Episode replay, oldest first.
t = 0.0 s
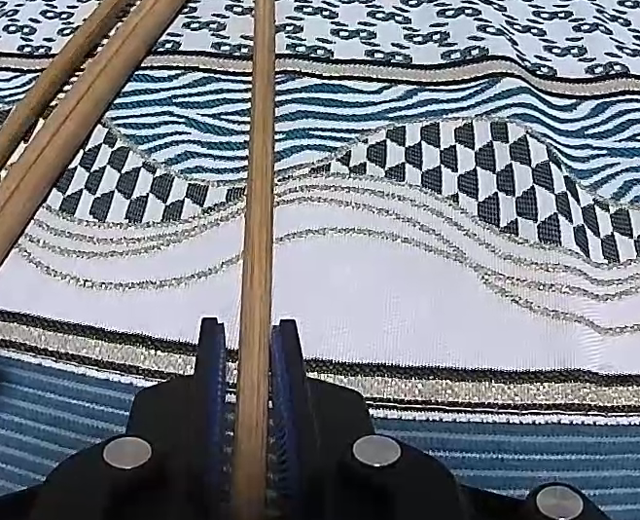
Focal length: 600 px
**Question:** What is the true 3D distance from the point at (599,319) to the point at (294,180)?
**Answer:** Roughly 3.4 inches

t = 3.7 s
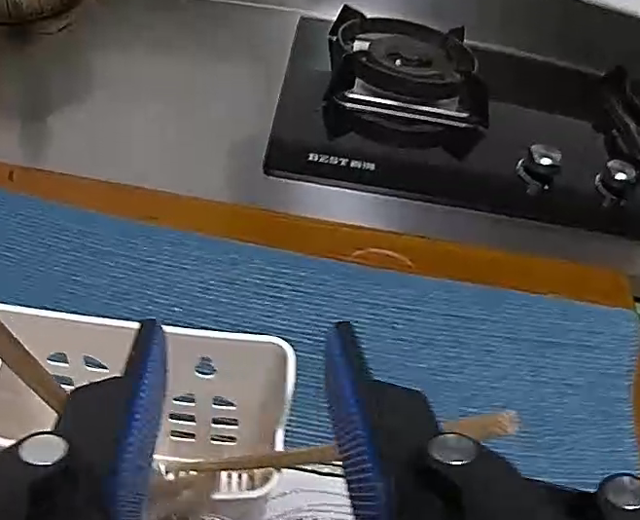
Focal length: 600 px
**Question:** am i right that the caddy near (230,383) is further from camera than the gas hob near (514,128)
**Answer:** No

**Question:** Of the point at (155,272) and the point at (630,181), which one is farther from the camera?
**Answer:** The point at (630,181)

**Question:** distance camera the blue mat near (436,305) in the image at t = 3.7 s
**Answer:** Roughly 17.6 inches

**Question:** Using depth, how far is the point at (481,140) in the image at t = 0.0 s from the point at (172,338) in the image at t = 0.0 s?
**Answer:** Roughly 3.8 inches

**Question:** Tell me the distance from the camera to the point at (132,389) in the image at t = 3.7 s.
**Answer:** Roughly 3.8 inches

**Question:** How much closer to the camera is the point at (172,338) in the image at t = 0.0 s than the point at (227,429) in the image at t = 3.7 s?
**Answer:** 6.0 inches

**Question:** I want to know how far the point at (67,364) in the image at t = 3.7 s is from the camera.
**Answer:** Roughly 10.3 inches

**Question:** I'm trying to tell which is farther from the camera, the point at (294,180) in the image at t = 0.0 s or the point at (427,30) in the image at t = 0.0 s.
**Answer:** The point at (427,30) in the image at t = 0.0 s

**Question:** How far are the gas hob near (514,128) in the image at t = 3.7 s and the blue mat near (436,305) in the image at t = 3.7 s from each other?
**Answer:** Roughly 15.8 inches

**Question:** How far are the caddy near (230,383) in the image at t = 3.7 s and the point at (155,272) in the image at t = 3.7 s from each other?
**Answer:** Roughly 7.8 inches

